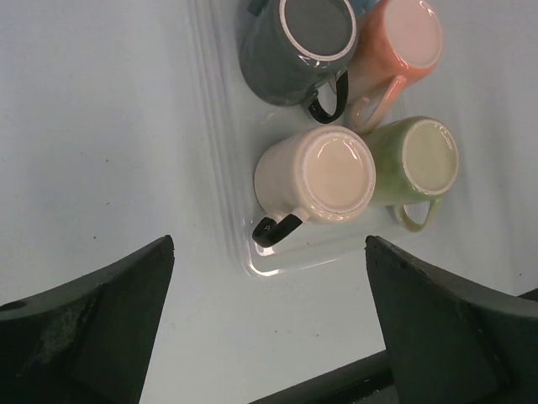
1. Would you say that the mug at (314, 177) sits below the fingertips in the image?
no
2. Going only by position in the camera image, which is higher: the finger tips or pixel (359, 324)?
the finger tips
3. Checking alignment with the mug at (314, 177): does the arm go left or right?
right
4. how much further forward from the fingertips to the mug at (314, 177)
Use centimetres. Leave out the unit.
10.5
